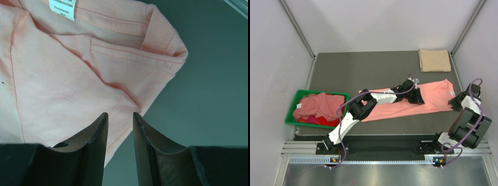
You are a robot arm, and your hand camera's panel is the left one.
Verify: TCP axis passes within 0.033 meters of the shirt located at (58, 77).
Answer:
no
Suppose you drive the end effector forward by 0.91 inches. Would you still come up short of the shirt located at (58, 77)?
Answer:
yes
